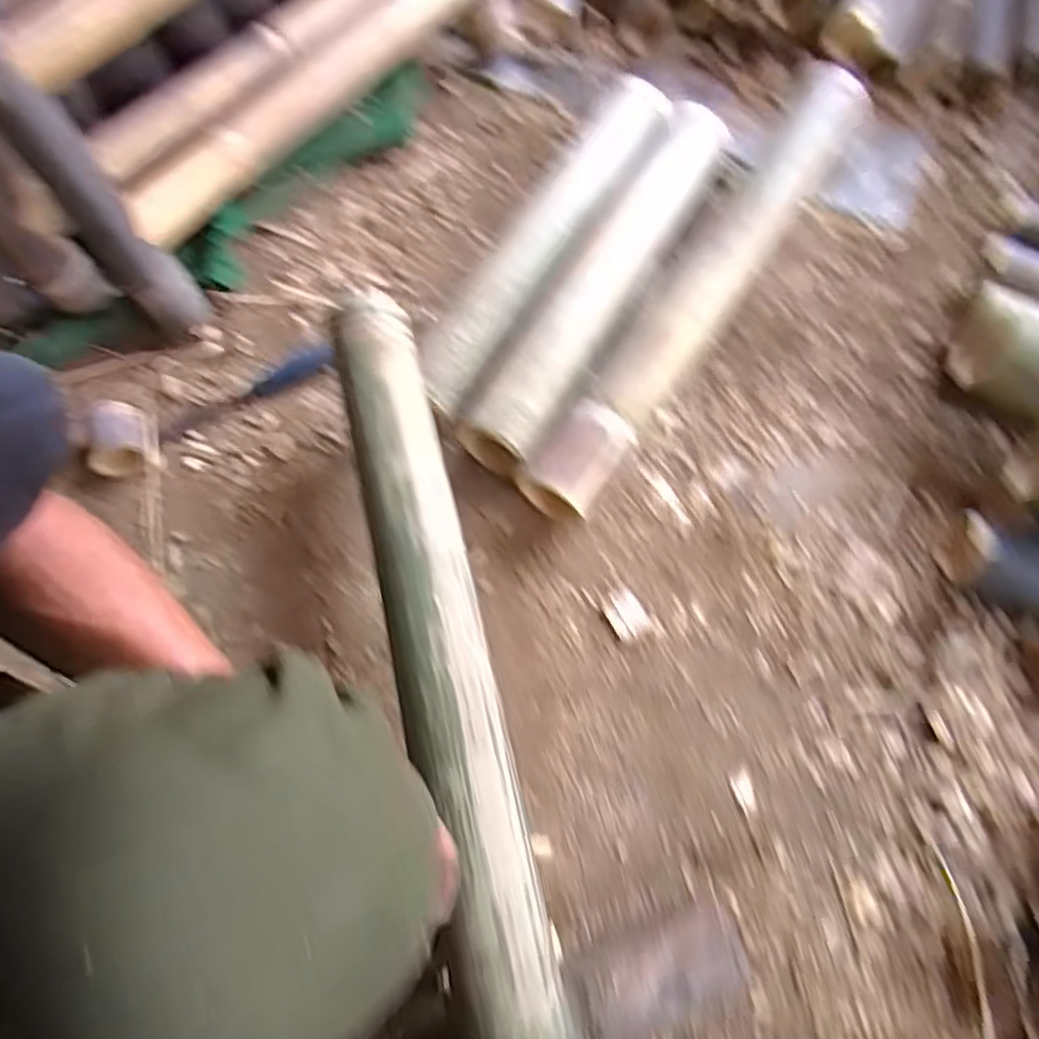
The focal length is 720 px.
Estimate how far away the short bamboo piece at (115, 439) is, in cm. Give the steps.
Opposite edges: (119, 401), (119, 479)
True span ~ 7.9 cm
Span in pixels = 479 - 401 = 78 px
Depth = focal length * true span / span in pixels = 720 * 7.9 / 78 = 72.9 cm
